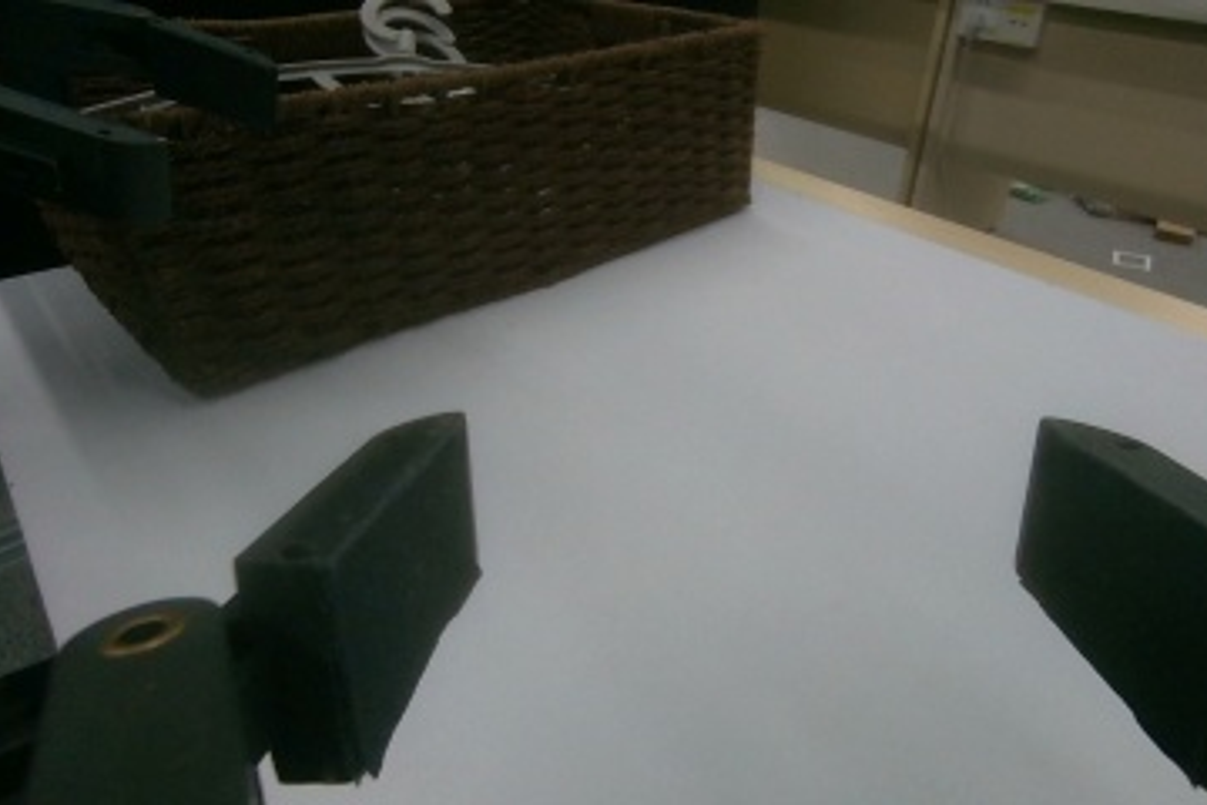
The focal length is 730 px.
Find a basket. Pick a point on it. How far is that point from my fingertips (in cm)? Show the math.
Where the fingertips would meet: pixel (736, 445), depth ≈ 11.2 cm
Basket: pixel (407, 209), depth ≈ 35.8 cm
Ahead = object depth − fingertip depth = 35.8 − 11.2 = 24.6 cm
Right of the fingertips ≈ -14.3 cm
Down from the fingertips ≈ -10.2 cm
Straight-line distance = √(ahead² + right² + down²) = √(24.6² + (-14.3)² + (-10.2)²) = 30.2 cm
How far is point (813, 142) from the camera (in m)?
2.478
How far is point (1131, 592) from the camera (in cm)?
8.0
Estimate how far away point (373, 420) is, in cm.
32.2
